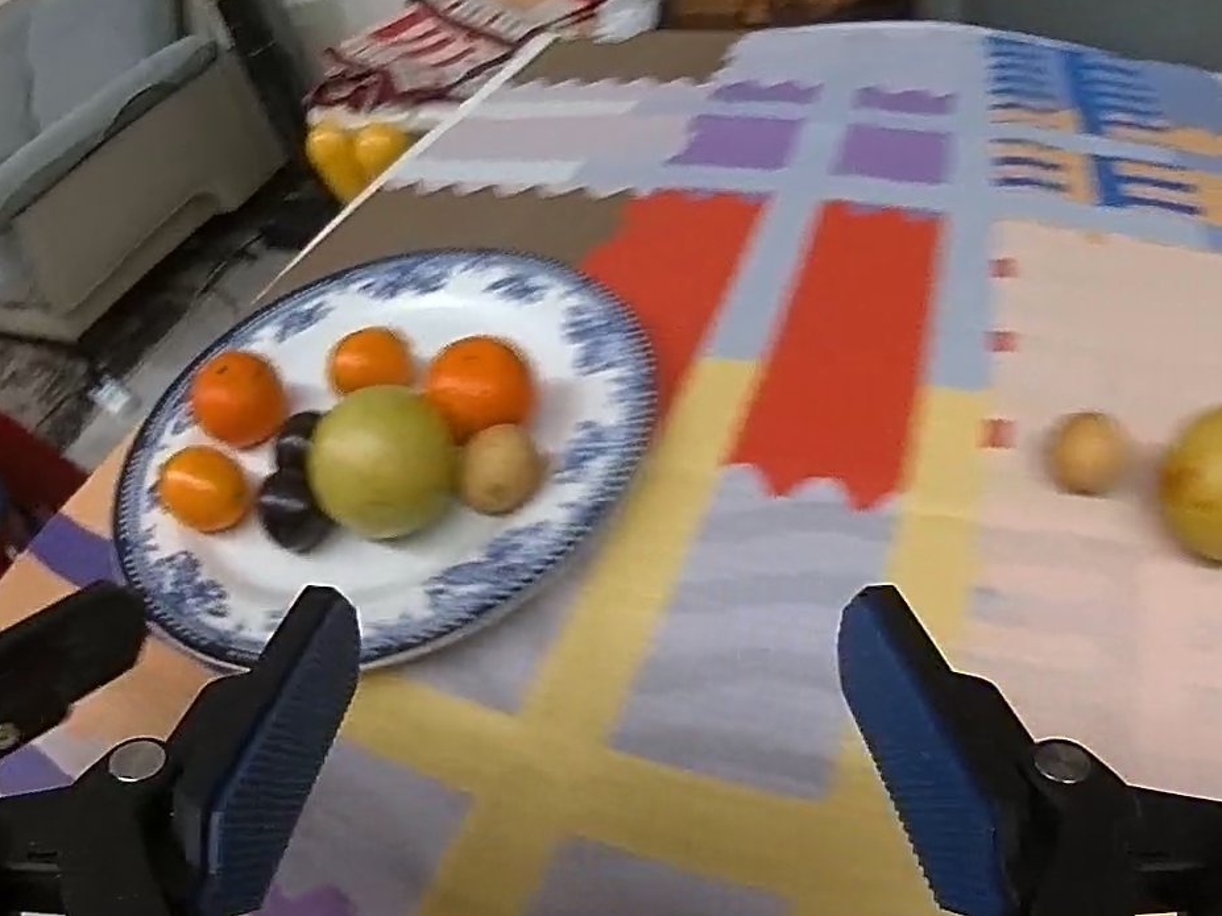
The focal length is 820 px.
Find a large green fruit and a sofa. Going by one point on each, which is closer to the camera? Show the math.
Large green fruit: at (380, 461), depth ≈ 24.0 cm
Sofa: at (61, 154), depth ≈ 140.3 cm
Compare the depths: 24.0 < 140.3
Answer: large green fruit
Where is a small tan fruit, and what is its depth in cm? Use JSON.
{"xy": [1089, 451], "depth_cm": 21.7}
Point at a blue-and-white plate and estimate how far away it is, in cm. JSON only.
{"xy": [588, 523], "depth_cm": 24.2}
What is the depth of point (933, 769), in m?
0.077
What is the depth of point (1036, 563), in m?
0.215
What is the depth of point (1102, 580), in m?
0.204
